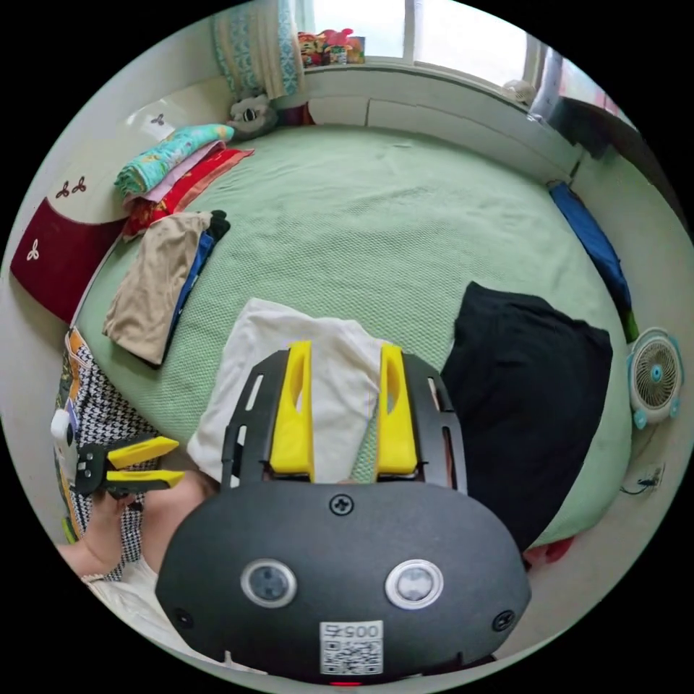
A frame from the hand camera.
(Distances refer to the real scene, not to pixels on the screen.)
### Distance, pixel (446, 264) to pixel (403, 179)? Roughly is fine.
Just about 39cm.

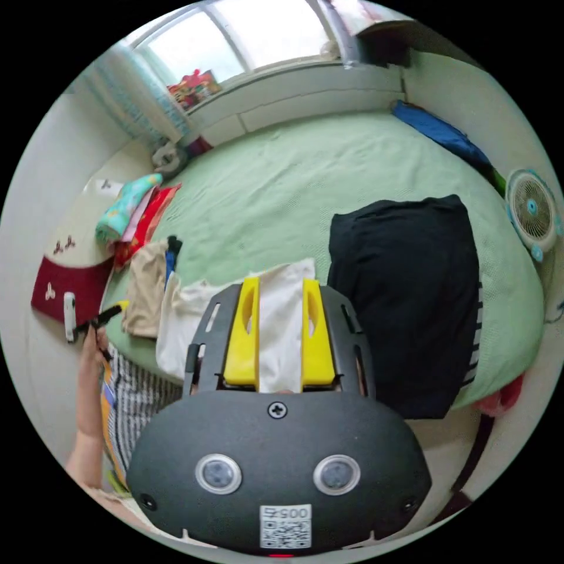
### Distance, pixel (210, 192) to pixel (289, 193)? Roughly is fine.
Just about 47cm.

